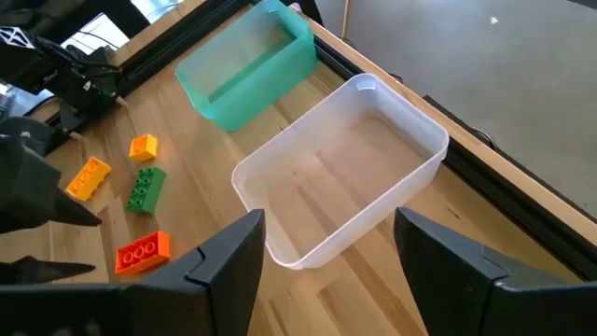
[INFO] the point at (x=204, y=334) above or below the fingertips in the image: below
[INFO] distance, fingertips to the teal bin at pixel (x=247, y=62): 17.6 inches
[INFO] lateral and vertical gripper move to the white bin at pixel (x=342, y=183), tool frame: right: 1.3 inches, down: 3.1 inches
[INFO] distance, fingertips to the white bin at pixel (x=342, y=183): 9.2 inches
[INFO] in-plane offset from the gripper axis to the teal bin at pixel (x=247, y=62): left: 4.1 inches, up: 1.8 inches
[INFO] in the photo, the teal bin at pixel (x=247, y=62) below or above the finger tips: above
